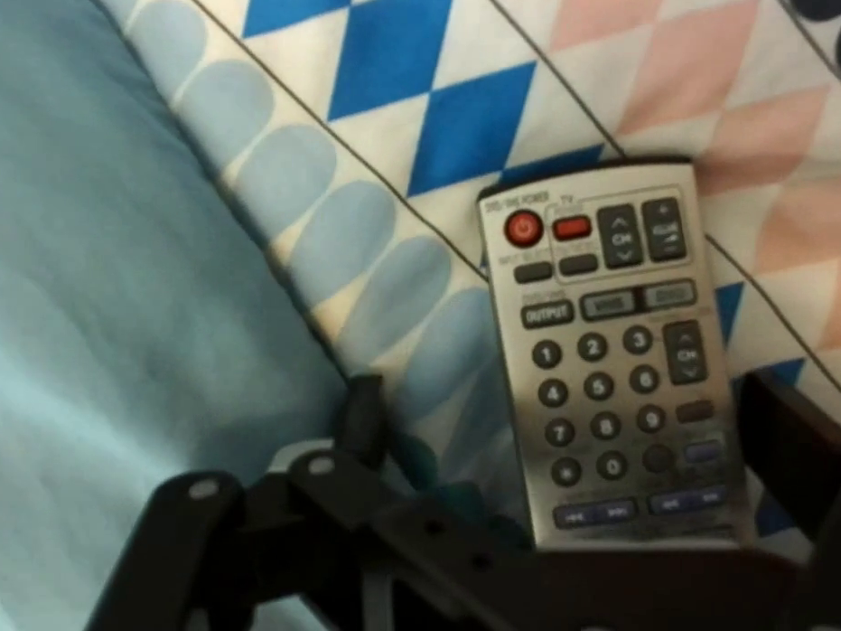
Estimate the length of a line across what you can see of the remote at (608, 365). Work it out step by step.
Physical size ≈ 4.7 cm
Edges: (508, 382), (723, 347)
Size in pixels = √((723 - 508)² + (382 - 347)²) = 218 px
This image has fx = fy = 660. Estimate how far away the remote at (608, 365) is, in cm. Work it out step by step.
Distance = focal length · physical size / size in pixels = 660 · 4.7 / 218 = 14.2 cm
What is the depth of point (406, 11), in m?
0.145
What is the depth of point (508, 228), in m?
0.144
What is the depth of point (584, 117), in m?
0.150
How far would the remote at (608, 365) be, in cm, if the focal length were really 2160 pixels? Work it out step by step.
Distance = focal length · physical size / size in pixels = 2160 · 4.7 / 218 = 46.6 cm
